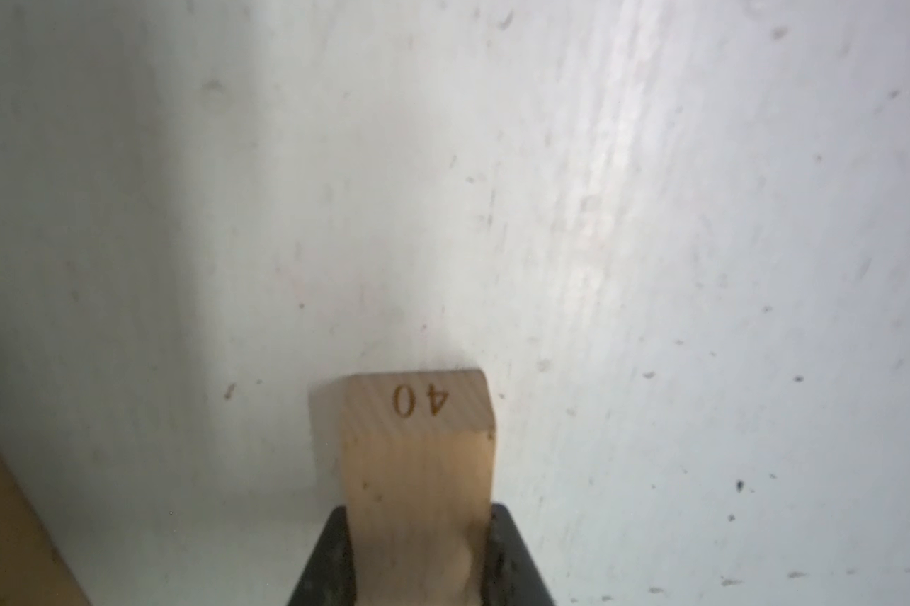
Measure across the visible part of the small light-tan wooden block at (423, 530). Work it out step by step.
Real span ≈ 2.3 cm
Opposite edges: (350, 530), (486, 530)
Span in pixels = 486 - 350 = 136 px
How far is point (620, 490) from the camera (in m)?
0.10
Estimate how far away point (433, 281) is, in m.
0.07
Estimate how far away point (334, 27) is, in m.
0.06
